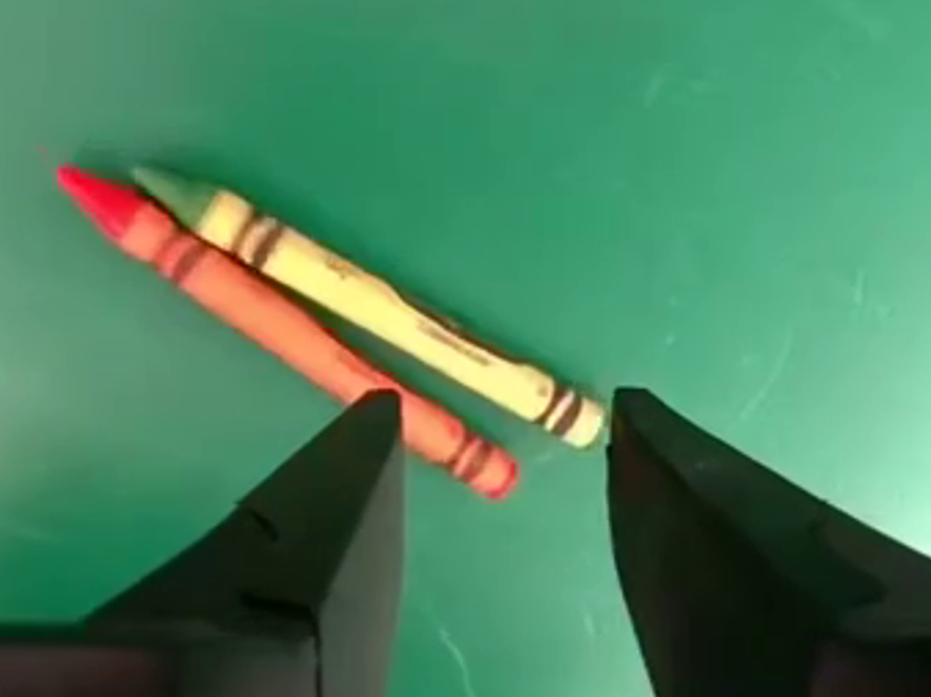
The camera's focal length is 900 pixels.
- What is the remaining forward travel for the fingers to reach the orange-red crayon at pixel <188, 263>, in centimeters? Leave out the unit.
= 3.8
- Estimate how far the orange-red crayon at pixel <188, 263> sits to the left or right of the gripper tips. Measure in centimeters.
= 5.0 to the left
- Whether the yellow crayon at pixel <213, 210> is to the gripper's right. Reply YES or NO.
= NO
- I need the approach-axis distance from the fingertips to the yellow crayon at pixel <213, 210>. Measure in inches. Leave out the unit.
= 1.5
